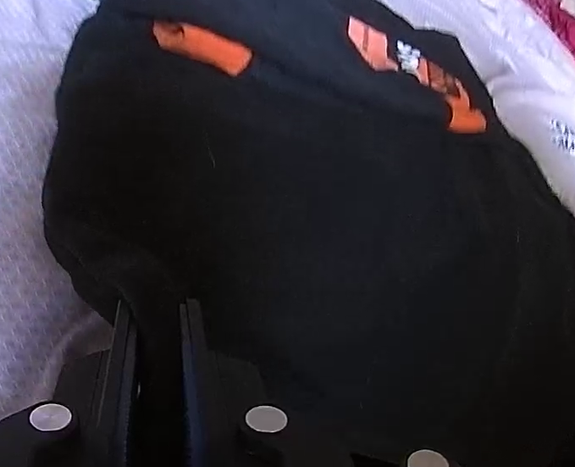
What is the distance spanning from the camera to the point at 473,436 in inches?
9.20

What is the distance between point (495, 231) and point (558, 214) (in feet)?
0.368

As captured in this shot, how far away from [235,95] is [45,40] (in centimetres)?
10.6

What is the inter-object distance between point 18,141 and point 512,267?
0.961 feet

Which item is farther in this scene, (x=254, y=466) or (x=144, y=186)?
(x=144, y=186)

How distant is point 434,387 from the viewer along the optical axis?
233 mm

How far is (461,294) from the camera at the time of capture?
27.9cm

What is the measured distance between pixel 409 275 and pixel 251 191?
3.76 inches

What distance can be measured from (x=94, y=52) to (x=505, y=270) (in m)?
0.270

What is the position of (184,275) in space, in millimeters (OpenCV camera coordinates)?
(-36, 15, 180)

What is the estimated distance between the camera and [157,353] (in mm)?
106

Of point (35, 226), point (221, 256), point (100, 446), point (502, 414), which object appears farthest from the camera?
point (502, 414)

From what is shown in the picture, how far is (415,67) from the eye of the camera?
0.422 metres

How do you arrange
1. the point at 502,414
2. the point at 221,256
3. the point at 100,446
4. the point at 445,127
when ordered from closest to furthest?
1. the point at 100,446
2. the point at 221,256
3. the point at 502,414
4. the point at 445,127

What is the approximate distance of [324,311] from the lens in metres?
0.217

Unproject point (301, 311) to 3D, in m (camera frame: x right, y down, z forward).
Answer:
(0.006, 0.031, 0.209)

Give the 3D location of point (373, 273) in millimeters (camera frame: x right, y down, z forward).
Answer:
(42, 19, 249)

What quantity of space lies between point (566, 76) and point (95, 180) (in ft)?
2.841

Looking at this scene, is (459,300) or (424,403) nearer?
(424,403)

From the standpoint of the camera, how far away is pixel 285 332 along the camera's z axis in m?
0.199

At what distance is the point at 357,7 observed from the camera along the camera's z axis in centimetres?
46.6

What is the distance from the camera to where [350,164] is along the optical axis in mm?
290
